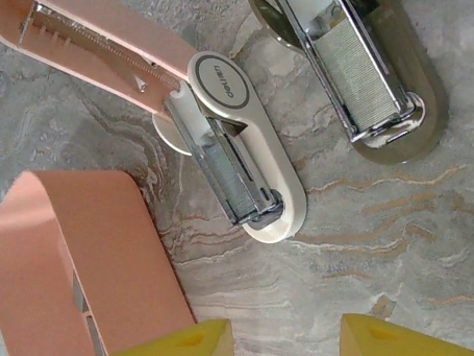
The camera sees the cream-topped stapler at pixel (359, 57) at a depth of 99mm.
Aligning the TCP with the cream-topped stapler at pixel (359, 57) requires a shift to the right.
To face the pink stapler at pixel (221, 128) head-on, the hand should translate 21mm left and 31mm up.
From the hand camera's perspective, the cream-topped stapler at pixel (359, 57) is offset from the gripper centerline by 57mm up.
